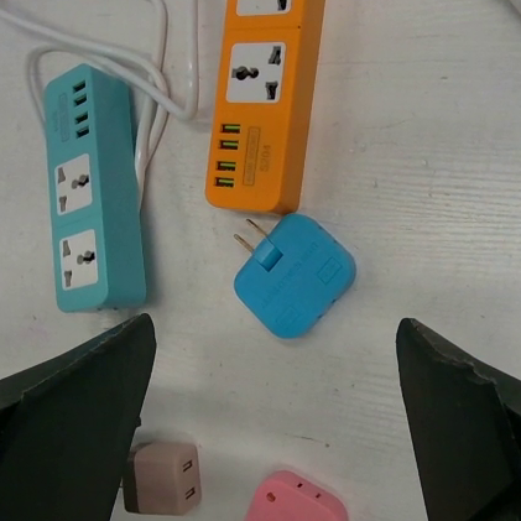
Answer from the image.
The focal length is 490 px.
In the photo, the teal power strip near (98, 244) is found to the left of the gripper.
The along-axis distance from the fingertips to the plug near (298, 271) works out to 9.9 centimetres.
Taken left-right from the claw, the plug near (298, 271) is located 0.8 centimetres to the right.
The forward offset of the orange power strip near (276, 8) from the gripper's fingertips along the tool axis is 20.5 centimetres.
